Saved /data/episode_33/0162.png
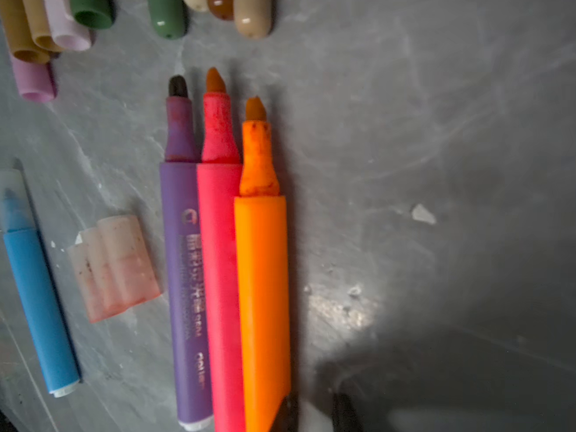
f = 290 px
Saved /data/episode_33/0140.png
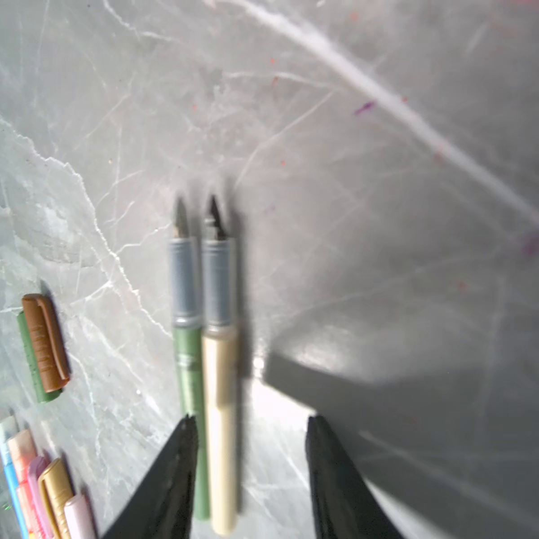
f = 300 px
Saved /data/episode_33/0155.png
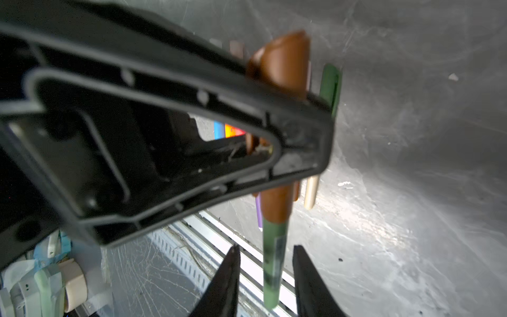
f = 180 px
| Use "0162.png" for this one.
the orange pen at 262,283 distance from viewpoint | 0.09 m. |
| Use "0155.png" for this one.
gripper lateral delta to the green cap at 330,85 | 0.06 m to the right. |
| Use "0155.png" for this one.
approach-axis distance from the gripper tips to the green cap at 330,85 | 0.11 m. |
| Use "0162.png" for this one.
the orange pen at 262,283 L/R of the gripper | Left. |
